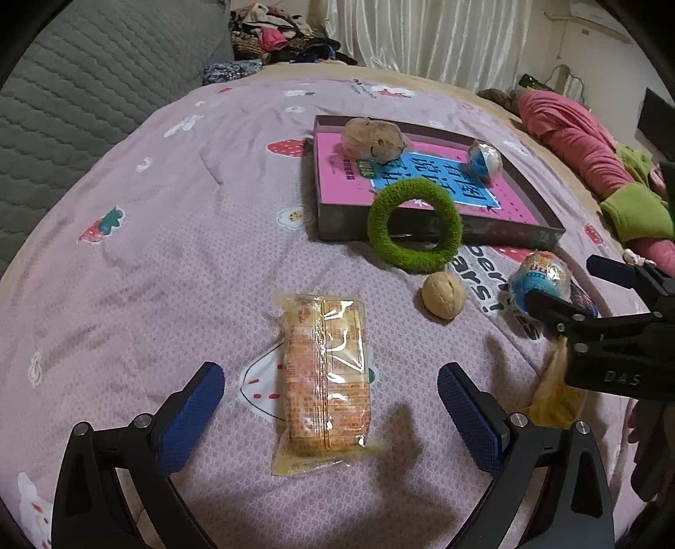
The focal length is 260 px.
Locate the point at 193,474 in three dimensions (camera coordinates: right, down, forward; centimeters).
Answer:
(-7.2, 9.5, 9.4)

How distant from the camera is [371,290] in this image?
0.18 metres

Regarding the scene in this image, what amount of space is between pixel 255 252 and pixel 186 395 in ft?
0.42

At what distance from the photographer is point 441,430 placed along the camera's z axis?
4.71 inches

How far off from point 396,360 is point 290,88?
66.8 cm

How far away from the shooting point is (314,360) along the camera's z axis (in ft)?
0.39

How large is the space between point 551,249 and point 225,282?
1.173 ft

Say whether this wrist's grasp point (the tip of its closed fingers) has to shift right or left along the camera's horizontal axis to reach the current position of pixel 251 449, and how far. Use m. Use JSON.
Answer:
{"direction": "left", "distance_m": 0.041}

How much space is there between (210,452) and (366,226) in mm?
191

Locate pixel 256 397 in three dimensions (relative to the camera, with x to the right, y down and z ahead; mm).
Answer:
(-41, 57, 125)

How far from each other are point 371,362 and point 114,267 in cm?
21.7

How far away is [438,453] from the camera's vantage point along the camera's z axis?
11.1cm

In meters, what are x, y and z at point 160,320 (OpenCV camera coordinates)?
(-0.116, 0.021, 0.146)

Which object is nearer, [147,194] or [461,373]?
[461,373]

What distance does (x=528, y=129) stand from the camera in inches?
24.70

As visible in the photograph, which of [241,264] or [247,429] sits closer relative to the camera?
[247,429]

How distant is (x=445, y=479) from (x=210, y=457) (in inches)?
4.84

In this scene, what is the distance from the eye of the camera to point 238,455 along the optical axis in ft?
0.34

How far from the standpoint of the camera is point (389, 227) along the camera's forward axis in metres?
0.20

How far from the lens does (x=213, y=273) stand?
6.82 inches

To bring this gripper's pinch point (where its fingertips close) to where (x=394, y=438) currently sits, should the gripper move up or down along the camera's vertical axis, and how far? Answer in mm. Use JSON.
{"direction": "down", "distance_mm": 43}

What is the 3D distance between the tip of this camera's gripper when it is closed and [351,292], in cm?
5.8

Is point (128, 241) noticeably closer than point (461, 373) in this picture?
No

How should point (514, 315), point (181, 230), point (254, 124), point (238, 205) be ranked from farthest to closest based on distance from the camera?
point (254, 124) > point (238, 205) > point (181, 230) > point (514, 315)

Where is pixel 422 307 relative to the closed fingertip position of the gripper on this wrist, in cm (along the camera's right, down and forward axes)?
(6.3, -2.2, 4.4)

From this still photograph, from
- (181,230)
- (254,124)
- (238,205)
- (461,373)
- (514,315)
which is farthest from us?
(254,124)

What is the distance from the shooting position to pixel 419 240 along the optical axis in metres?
0.22
